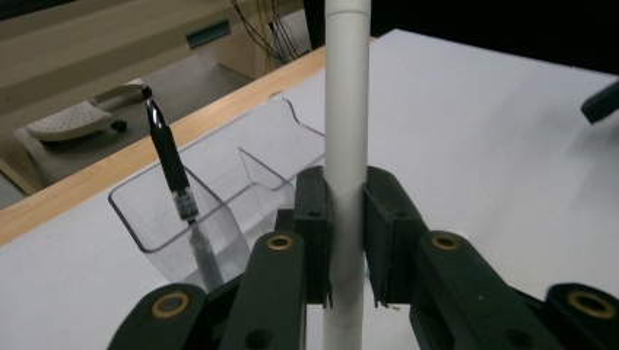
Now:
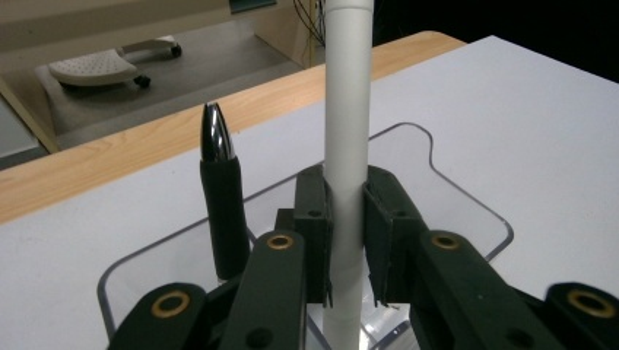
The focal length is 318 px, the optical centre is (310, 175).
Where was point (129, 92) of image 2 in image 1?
[108, 138]
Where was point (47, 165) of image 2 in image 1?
[54, 191]
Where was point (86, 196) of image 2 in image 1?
[89, 201]
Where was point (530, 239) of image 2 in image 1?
[409, 167]
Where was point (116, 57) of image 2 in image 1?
[90, 108]
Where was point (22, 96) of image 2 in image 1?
[8, 159]
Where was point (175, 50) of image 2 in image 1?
[146, 91]
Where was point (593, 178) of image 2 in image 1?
[458, 119]
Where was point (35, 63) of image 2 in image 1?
[14, 126]
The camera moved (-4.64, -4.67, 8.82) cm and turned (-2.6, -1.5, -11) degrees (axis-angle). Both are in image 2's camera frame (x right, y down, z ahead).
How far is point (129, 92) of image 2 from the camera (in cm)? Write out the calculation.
Same point in image 1: (108, 138)
Lens distortion: small
Corrected for the turn = (108, 138) rotated by (2.6, 1.5, 11) degrees = (130, 87)
Disparity in y = 87 − 92 = -5 px, too small to triangulate
Depth by eye ≈ 150.2 cm
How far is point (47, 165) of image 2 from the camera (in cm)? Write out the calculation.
Same point in image 1: (54, 191)
Lens distortion: small
Corrected for the turn = (54, 191) rotated by (2.6, 1.5, 11) degrees = (70, 129)
Disparity in y = 129 − 165 = -36 px
Pixels from centre = 129 − 175 = -46 px
Depth = (focal length × move down − pixels from centre × move ahead) ÷ disparity = (318 × (-4.67) − (-46) × 8.82) ÷ (-36) = (-1485.06 − (-405.72)) ÷ (-36) = -1079.34 ÷ (-36) = 30.0 cm
